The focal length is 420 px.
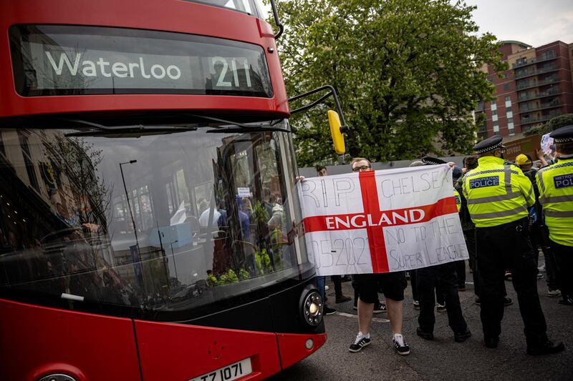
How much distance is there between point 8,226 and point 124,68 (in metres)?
1.34

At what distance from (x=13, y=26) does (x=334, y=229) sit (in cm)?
338

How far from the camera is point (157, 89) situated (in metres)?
3.18

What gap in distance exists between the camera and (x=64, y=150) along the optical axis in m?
2.88

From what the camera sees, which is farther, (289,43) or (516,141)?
(289,43)

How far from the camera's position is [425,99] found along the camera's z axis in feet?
65.4

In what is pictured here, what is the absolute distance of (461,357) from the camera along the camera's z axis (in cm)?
423

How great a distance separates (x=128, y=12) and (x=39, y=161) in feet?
4.25

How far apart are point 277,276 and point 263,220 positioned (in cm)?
48

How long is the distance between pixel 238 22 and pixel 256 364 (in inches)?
114

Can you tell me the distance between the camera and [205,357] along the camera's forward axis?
3047 millimetres

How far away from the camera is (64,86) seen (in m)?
2.91

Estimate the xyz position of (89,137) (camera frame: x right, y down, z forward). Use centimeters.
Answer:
(-137, -37, 294)

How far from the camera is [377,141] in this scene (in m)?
18.4

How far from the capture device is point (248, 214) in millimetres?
3441

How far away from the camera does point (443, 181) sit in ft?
15.5

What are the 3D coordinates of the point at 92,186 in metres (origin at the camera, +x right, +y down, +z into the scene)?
(-1.35, -0.02, 2.92)

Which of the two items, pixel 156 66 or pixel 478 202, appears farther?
pixel 478 202

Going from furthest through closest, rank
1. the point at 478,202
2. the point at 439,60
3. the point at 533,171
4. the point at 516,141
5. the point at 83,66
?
the point at 439,60 > the point at 516,141 > the point at 533,171 > the point at 478,202 > the point at 83,66

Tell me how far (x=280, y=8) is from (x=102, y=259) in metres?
19.3

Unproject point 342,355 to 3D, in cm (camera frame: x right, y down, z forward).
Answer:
(61, 180, 458)

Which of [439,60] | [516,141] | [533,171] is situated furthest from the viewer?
[439,60]
